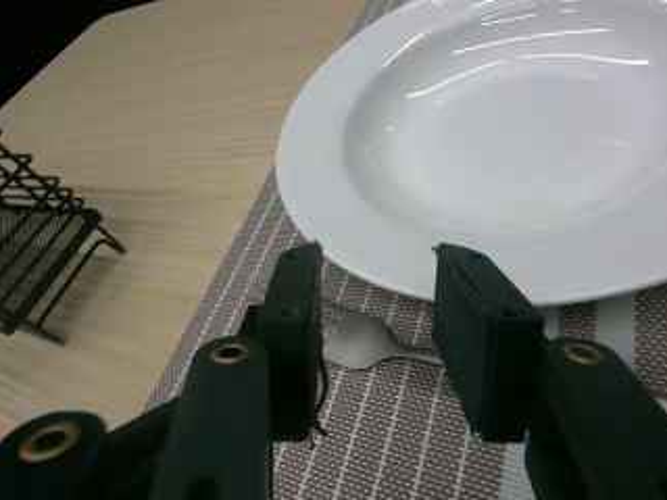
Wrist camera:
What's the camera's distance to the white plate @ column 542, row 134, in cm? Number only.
20
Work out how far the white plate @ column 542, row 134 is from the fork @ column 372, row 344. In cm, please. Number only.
12
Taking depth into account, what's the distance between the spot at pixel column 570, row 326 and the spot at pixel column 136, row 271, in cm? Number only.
23
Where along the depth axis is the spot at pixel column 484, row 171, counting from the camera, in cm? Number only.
20
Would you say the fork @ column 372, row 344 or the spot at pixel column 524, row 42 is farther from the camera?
spot at pixel column 524, row 42
